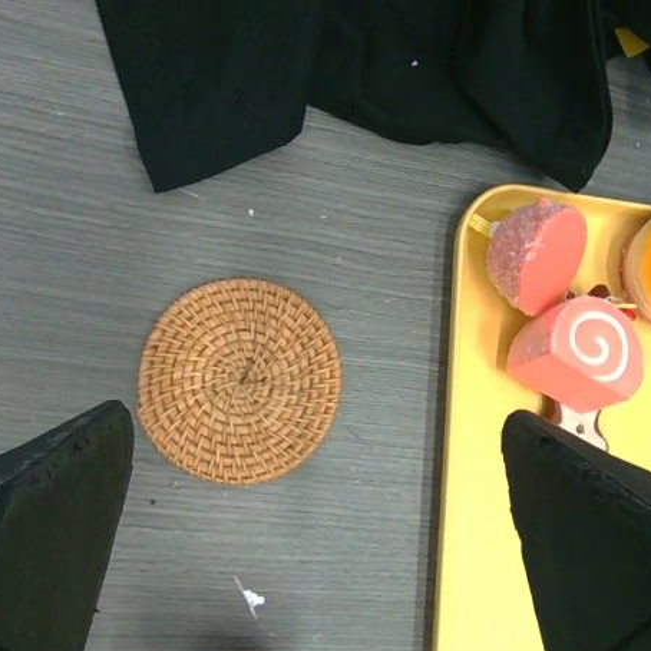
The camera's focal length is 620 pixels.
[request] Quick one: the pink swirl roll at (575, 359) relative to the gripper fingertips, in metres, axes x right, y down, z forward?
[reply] (0.122, -0.013, 0.145)
